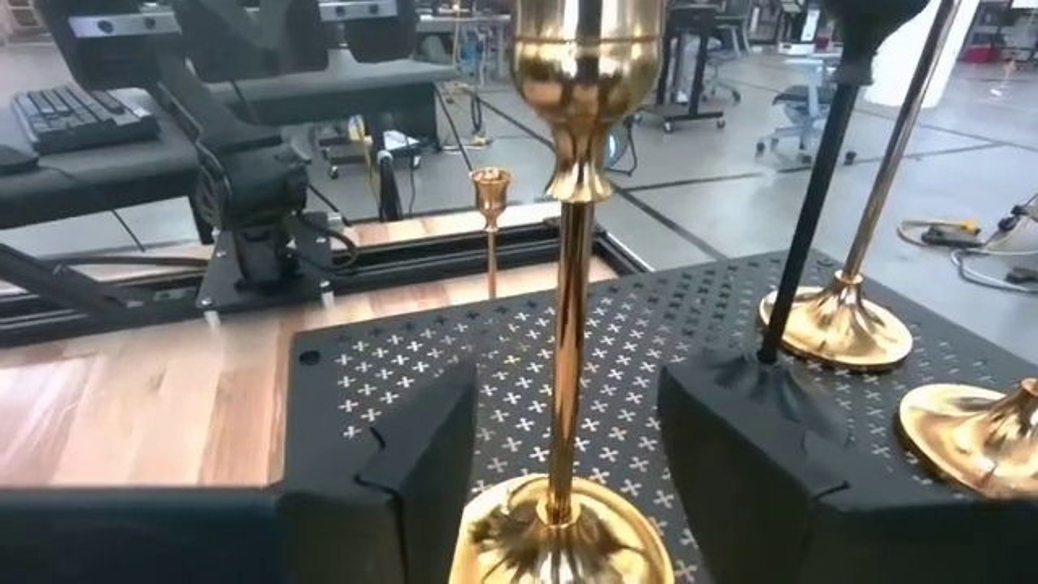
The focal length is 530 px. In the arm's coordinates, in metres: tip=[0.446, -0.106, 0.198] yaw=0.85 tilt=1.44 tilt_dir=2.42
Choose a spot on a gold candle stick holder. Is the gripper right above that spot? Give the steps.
Gold candle stick holder: pixel (568, 75)
Spot straight below the gripper: (570, 382)
Offset right in the picture ~ -0.004 m
Offset up in the picture ~ -0.008 m (measured in the arm's xy plane; from this camera angle, the point appears above the landing spot)
Picture right, in the arm's axes = (cos(yaw), sin(yaw)) = (cos(0.85), sin(0.85)) = (0.660, 0.751)
Picture up, in the arm's axes = (-sin(yaw), cos(yaw)) = (-0.751, 0.660)
Move = offset right * picture right + offset up * picture up = -0.004 * (0.660, 0.751) + (-0.008) * (-0.751, 0.660) = (0.003, -0.008) m
Target = tip + move = (0.446, -0.106) + (0.003, -0.008) = (0.449, -0.114) m
Length of the move = sqrt(0.003**2 + (-0.008)**2) = 0.009 m
Lined up (within 0.02 m)? 0.009 < 0.02, so yes
